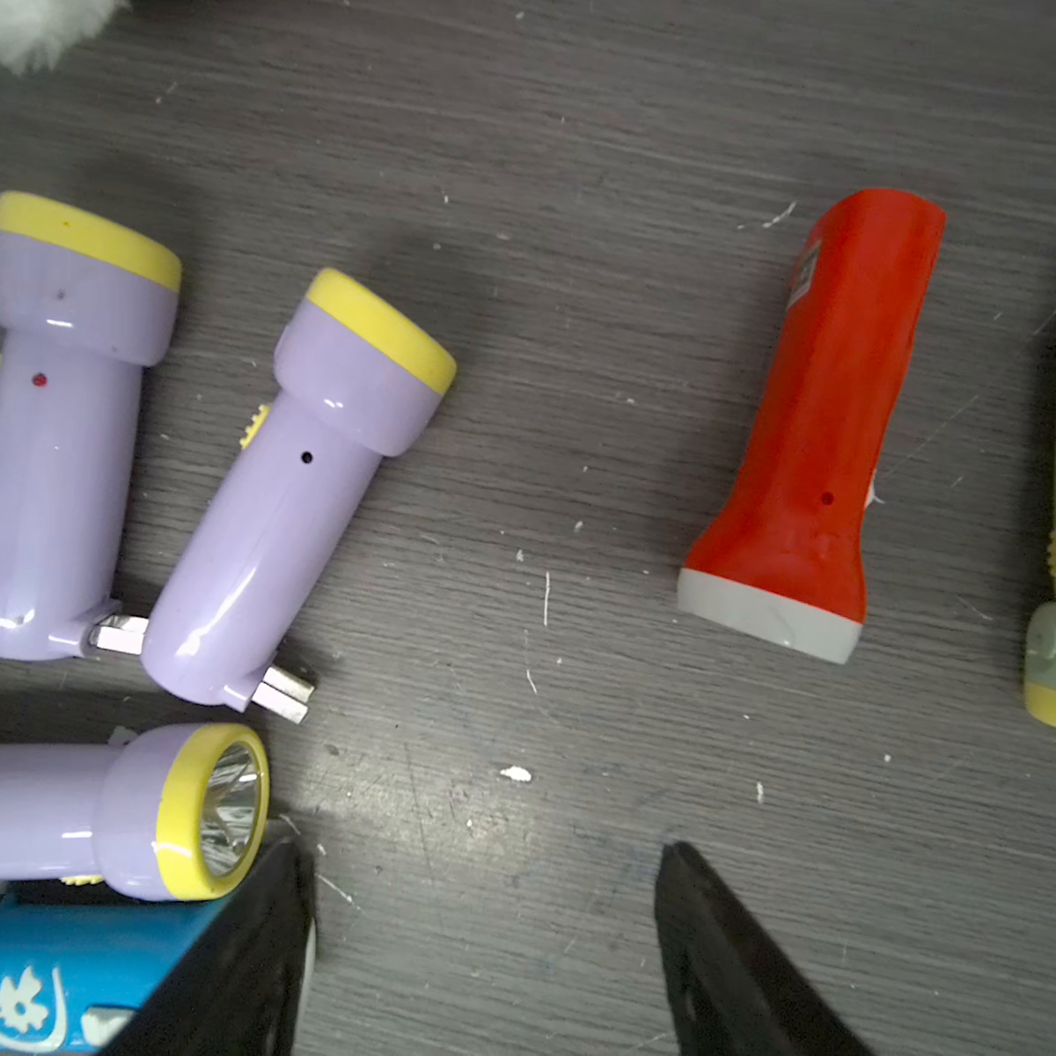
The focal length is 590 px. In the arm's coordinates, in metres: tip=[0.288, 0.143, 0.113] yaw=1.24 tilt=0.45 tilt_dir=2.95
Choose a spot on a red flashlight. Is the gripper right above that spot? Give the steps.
Red flashlight: at (770, 577)
Spot straight below the gripper: (520, 690)
Error right in the picture ≈ 0.065 m
Error up in the picture ≈ 0.040 m
Picture right, in the arm's axes = (cos(yaw), sin(yaw)) = (cos(1.24), sin(1.24)) = (0.325, 0.946)
Picture up, in the arm's axes = (-sin(yaw), cos(yaw)) = (-0.946, 0.325)
Move = error right · picture right + error up · picture up = 0.065 · (0.325, 0.946) + 0.040 · (-0.946, 0.325) = (-0.017, 0.074) m
Target = tip + move = (0.288, 0.143) + (-0.017, 0.074) = (0.271, 0.217) m
Length of the move = √((-0.017)² + 0.074²) = 0.076 m
Lined up (within 0.02 m)? 0.076 ≥ 0.02, so no
